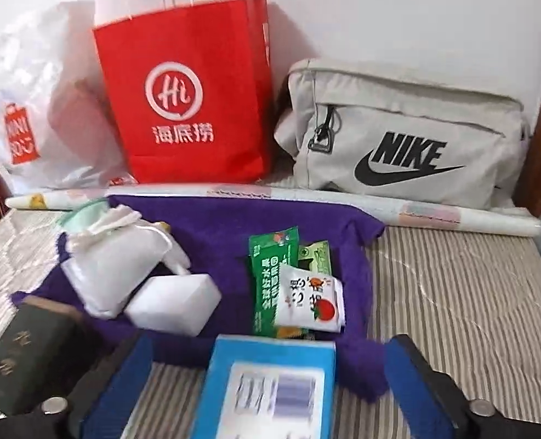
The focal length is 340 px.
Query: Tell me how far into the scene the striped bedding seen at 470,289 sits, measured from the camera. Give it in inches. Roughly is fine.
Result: 13 in
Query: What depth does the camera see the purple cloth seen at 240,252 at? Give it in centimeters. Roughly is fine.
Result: 39 cm
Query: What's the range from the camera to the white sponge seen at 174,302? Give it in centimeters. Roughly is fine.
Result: 27 cm
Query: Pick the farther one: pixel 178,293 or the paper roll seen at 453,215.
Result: the paper roll seen at 453,215
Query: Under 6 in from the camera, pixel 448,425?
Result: yes
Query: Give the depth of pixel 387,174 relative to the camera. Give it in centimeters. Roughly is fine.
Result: 41 cm
